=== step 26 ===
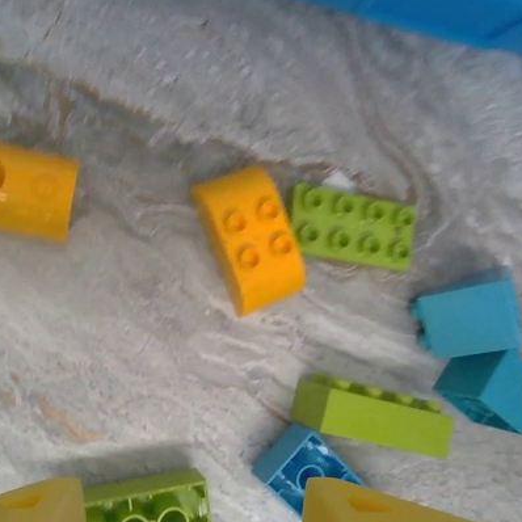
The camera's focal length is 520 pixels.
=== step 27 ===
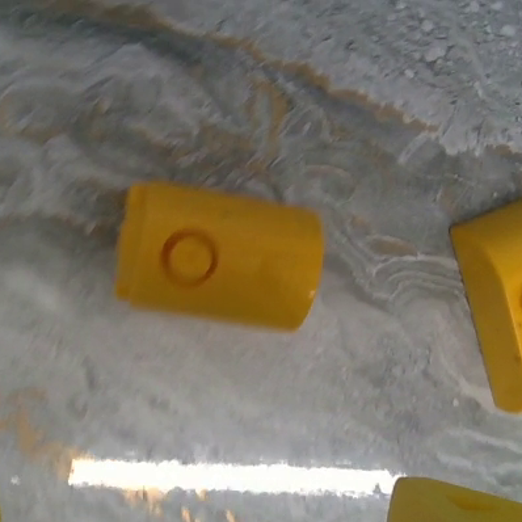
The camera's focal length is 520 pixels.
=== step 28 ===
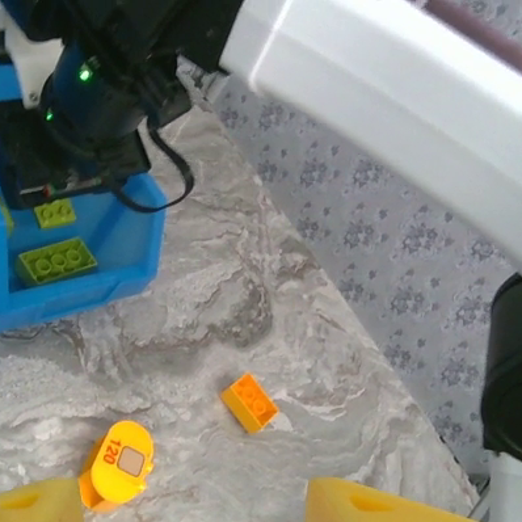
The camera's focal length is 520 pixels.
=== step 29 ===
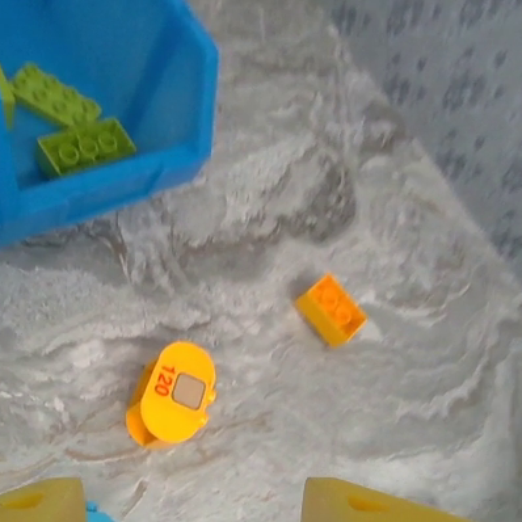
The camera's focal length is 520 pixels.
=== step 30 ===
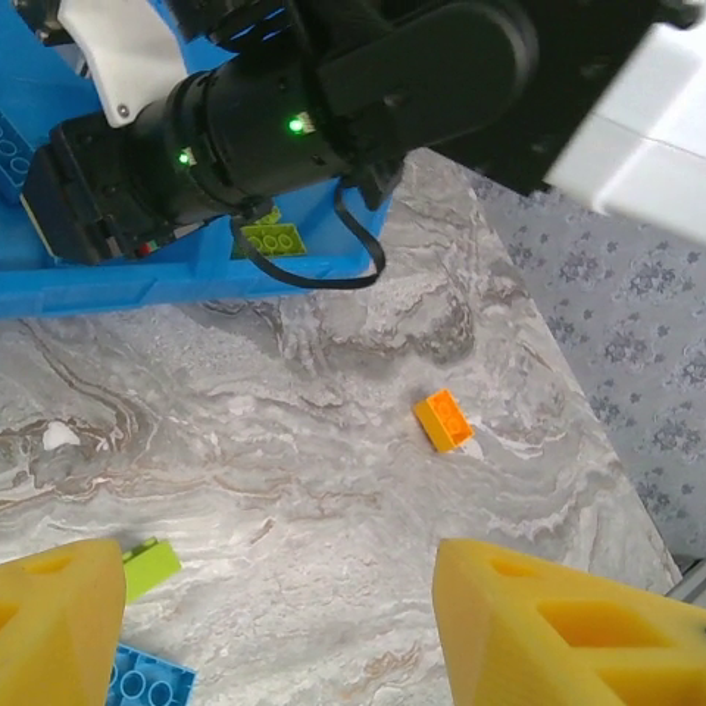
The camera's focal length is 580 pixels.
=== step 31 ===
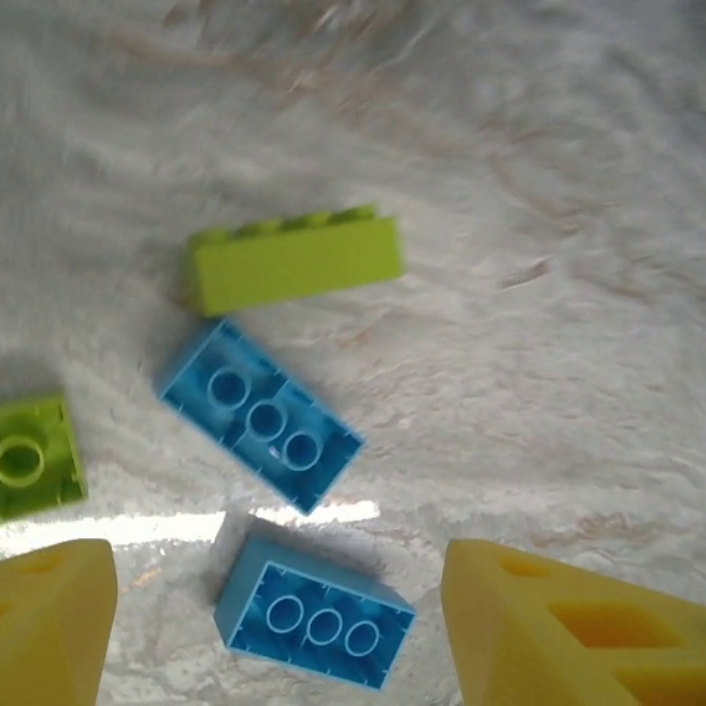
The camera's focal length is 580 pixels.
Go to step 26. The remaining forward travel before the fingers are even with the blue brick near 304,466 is 10.3 cm.
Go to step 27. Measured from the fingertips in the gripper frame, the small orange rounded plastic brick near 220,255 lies 0.6 cm to the right, 3.2 cm up and 4.5 cm forward.
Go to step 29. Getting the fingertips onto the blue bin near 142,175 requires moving 3.2 cm to the left, 1.0 cm up and 26.4 cm forward.
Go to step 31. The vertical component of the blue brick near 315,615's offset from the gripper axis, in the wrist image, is 8.9 cm down.
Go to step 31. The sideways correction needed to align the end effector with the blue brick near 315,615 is 1.3 cm to the right.
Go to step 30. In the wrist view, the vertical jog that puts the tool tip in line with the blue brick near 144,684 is 21.3 cm down.
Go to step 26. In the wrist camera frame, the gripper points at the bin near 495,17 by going up.
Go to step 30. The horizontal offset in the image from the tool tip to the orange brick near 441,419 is 14.2 cm to the right.
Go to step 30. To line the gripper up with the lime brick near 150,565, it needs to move 6.9 cm to the left.
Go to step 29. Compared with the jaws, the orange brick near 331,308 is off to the right.
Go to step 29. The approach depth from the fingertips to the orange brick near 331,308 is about 28.7 cm.
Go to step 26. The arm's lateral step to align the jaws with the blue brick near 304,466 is 4.9 cm to the right.
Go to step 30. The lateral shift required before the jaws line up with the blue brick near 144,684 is 6.8 cm to the left.
